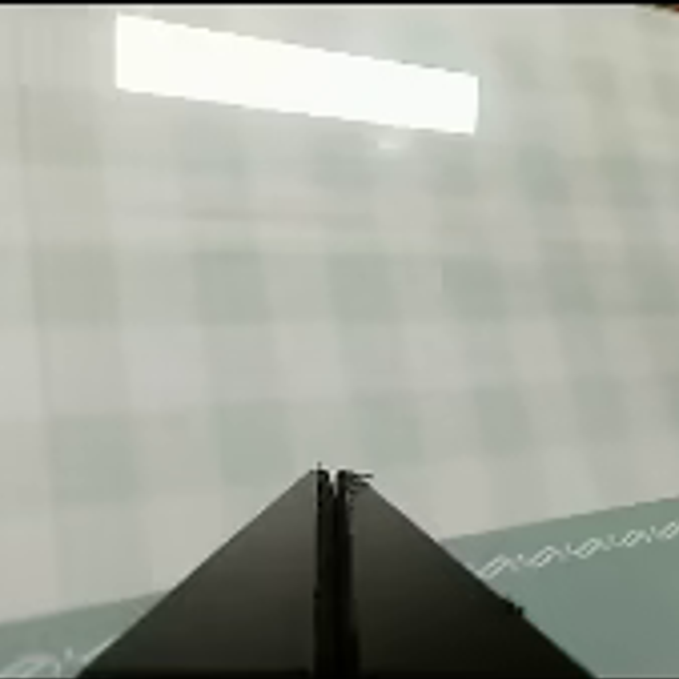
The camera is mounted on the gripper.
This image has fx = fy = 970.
> I'd like to know the distance between the spot at [596, 46] and the spot at [130, 584]. Report lengths in cm. Roughly is fine.
49 centimeters
> camera to the spot at [596, 46] distance pls
Report lengths in cm. Roughly is fine.
68 centimeters
> Work out which of the spot at [251, 214] and the spot at [130, 584] is closer to the camera.
the spot at [130, 584]
> Estimate depth: the spot at [311, 423]. Report lengths in cm. Roughly is fine.
47 centimeters
> I want to know how far the spot at [110, 295] is from the camera. Report lengths in cm. Roughly is fine.
44 centimeters
